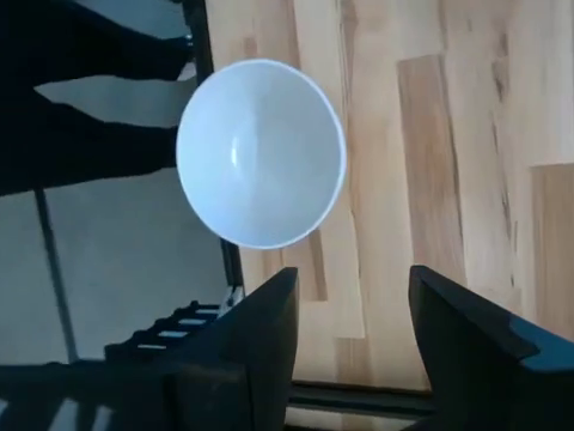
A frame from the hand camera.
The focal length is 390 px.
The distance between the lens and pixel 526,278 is 33 centimeters.
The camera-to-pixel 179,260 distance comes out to 155 centimeters.
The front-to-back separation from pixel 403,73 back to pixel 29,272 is 160 centimeters.
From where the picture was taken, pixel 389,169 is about 36 centimeters away.
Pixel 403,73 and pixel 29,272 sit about 211 centimeters from each other.
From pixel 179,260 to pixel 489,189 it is 137 centimeters.
